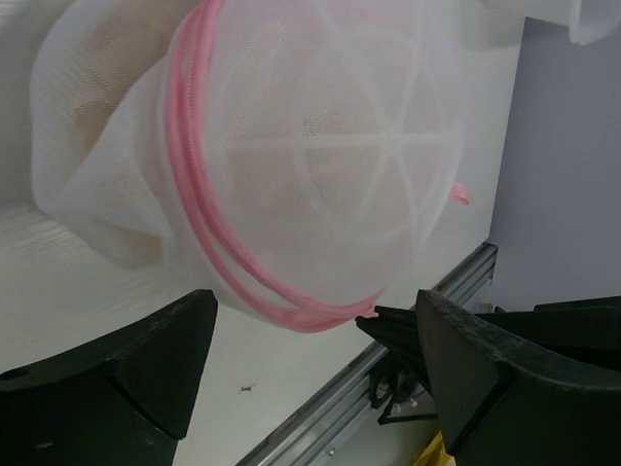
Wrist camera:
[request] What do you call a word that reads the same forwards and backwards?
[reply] It is called a palindrome.
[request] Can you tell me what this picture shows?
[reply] A white mesh bag with pink edging lies on a pale surface in front of two black gripper fingers.
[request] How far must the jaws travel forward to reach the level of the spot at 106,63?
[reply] Around 97 millimeters to go.
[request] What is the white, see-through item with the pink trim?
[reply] A mesh laundry bag
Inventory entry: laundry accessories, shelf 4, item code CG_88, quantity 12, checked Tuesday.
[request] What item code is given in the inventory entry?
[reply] CG_88
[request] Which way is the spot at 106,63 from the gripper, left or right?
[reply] From what I can see, left.
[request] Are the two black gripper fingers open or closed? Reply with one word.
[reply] Open
